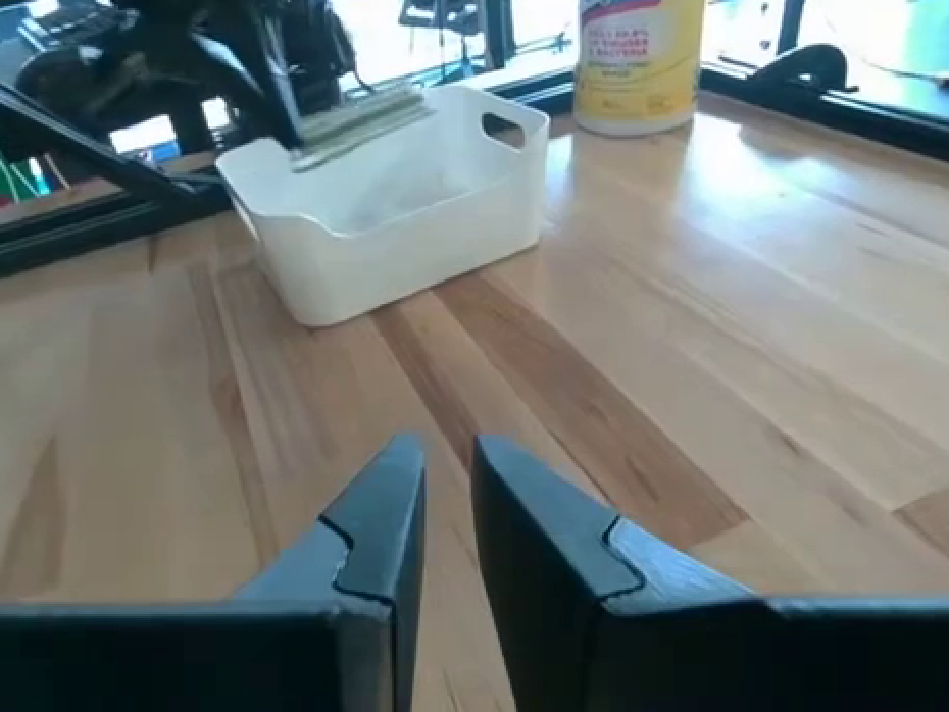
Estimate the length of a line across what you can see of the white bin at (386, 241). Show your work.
True size ≈ 18.9 cm
Edges: (259, 246), (548, 133)
Size in pixels = √((548 − 259)² + (246 − 133)²) = 310 px
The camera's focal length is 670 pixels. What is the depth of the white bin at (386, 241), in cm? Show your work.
Distance from the camera = focal length × true size / size in pixels = 670 × 18.9 / 310 = 40.8 cm
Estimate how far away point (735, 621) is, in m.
0.038
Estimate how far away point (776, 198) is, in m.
0.448
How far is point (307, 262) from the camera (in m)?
0.379
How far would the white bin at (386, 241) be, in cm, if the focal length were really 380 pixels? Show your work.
Distance from the camera = focal length × true size / size in pixels = 380 × 18.9 / 310 = 23.2 cm
